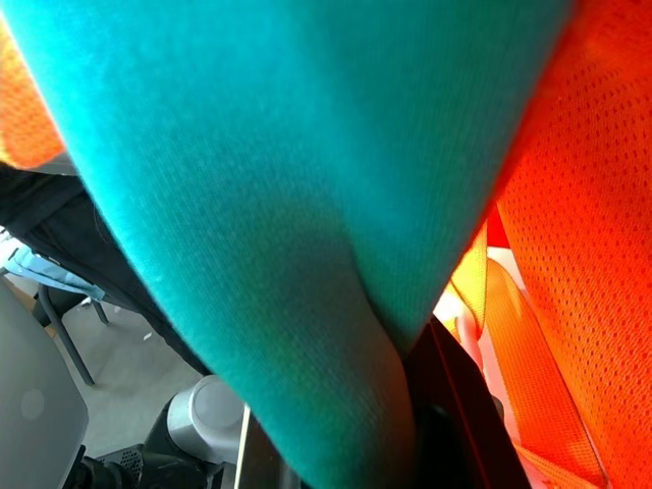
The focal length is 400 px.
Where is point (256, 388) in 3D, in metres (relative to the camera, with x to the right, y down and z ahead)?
(-0.009, 0.020, 0.056)

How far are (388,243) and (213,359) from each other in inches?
1.17

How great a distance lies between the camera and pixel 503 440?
0.060 metres

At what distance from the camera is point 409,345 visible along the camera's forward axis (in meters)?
0.064

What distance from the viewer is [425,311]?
0.203 ft

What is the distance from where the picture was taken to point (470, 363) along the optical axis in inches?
2.64

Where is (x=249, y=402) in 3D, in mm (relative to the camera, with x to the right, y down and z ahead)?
(-10, 23, 58)

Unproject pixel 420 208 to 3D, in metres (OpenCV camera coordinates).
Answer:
(0.014, -0.005, 0.056)

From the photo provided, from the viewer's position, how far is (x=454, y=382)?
0.208ft

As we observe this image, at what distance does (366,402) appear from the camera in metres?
0.055

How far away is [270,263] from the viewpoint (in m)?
0.053

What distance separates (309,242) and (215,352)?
0.067ft

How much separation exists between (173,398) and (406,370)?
38.6cm

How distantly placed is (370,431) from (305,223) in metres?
0.030

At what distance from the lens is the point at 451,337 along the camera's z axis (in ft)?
0.228

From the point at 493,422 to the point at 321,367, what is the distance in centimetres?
3.0

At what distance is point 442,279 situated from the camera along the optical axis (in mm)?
60
